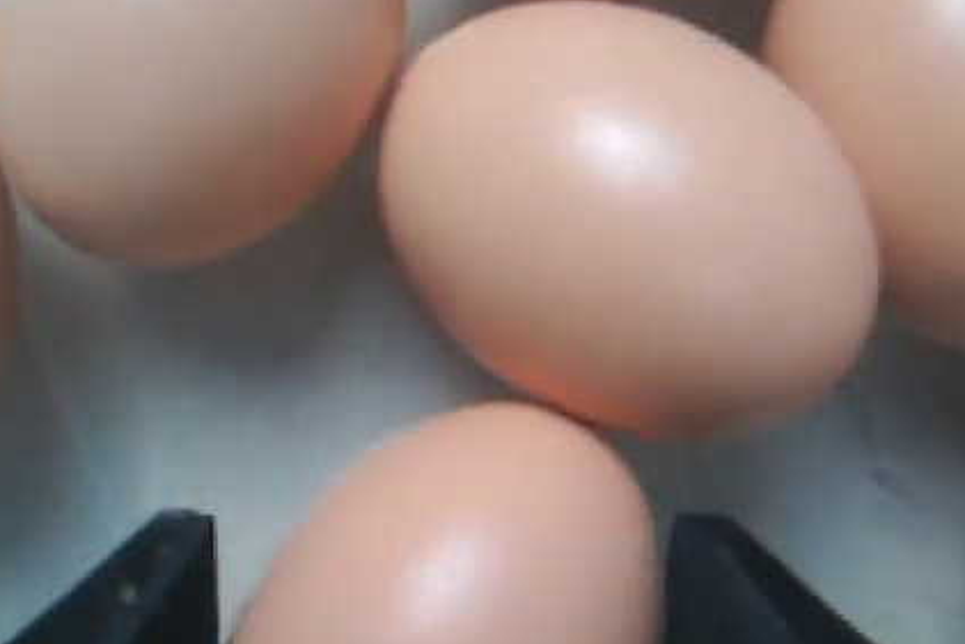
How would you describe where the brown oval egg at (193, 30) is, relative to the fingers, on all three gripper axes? 2.3 centimetres left, 5.8 centimetres up and 0.5 centimetres forward
